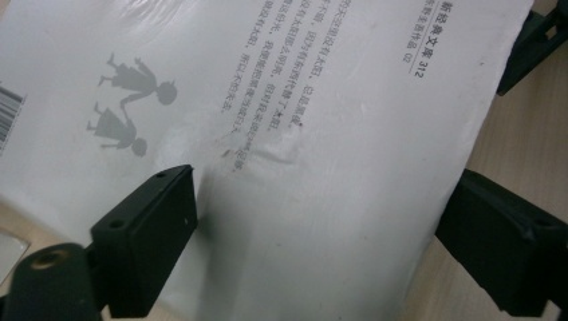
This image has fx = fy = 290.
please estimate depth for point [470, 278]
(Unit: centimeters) 12.7
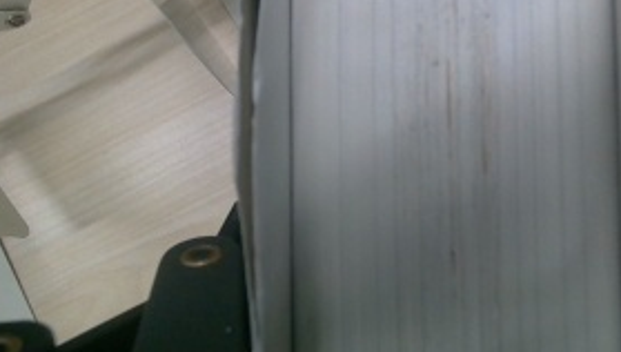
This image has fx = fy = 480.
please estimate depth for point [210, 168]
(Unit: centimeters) 28.9
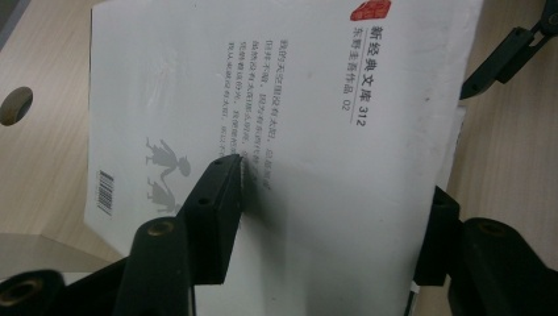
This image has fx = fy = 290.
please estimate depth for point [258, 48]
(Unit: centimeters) 10.1
